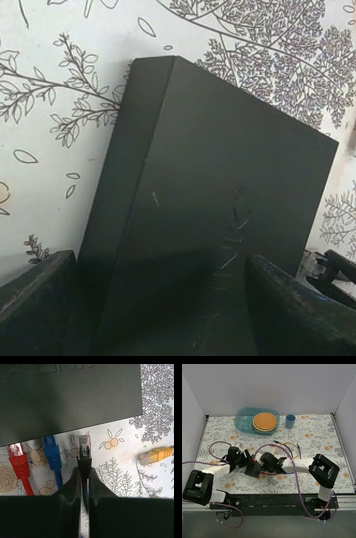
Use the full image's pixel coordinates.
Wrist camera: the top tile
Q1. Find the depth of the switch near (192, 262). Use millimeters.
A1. 151 millimeters

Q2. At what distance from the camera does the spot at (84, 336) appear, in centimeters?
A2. 13.5 centimeters

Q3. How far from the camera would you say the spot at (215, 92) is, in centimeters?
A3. 14.4 centimeters

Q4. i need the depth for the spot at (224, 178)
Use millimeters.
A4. 154 millimeters

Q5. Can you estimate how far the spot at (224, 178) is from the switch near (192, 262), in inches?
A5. 1.3 inches

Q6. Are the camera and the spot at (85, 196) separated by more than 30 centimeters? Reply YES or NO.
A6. NO

